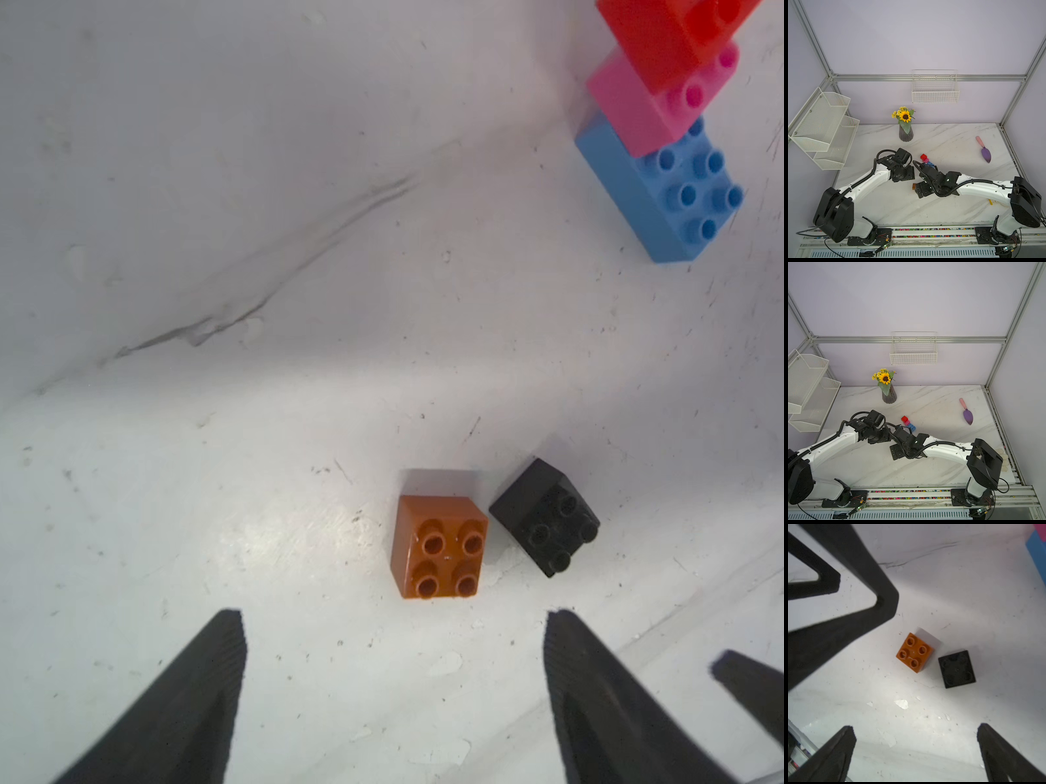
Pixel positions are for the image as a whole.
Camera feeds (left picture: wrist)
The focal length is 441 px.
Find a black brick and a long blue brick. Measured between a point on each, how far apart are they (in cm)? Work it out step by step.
Black brick: pixel (546, 520), depth: about 17.9 cm
Long blue brick: pixel (680, 198), depth: about 16.3 cm
Offset across the image: about 12.4 cm
Depth offset = 17.9 - 16.3 = 1.6 cm
Total distance = sqrt(offset across the image^2 + depth offset^2) = sqrt(12.4^2 + 1.6^2) = 12.5 cm
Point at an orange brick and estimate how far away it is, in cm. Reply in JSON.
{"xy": [437, 545], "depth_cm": 16.8}
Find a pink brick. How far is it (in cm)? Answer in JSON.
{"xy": [645, 102], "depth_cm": 13.9}
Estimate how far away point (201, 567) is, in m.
0.164
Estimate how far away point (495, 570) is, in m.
0.199
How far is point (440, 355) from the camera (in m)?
0.175
